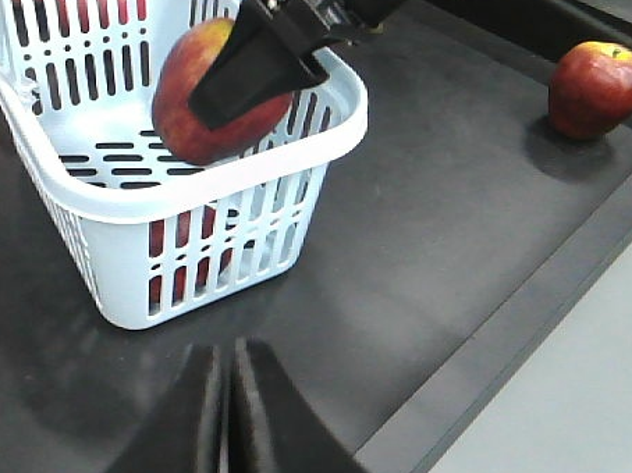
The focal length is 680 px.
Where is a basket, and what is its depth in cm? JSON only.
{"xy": [258, 170], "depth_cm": 36.9}
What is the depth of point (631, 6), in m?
0.77
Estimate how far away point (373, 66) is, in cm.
69.5
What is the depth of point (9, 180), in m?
0.56
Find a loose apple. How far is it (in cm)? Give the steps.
Position in the image: (599, 86)
Endpoints: (598, 42), (598, 138)
Span in the image = 138 - 42 = 96 px
Physical span: about 8.1 cm
Distance = focal length * physical span / span in the image = 680 * 8.1 / 96 = 57.4 cm
